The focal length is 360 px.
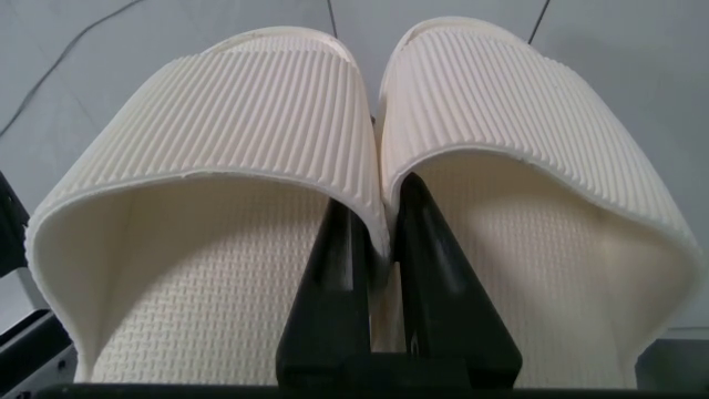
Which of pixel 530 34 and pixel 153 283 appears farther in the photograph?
pixel 530 34

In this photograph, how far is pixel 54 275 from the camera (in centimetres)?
10.1

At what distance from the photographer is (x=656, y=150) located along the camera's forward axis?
0.250 metres

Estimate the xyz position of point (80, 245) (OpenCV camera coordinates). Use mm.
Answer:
(-82, 14, 108)

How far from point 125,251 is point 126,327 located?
26mm

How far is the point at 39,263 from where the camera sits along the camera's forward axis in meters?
0.097

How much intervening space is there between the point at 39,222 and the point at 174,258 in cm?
3.6

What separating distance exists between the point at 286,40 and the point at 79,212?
0.113 metres

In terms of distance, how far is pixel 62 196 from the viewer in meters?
0.093

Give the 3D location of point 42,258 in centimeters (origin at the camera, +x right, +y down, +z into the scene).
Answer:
(-8.4, 1.7, 9.7)

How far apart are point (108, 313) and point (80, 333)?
0.033 ft

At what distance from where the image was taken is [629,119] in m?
0.251

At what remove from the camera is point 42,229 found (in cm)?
9.4

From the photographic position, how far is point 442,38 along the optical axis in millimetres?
151

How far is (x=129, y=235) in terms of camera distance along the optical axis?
0.122m
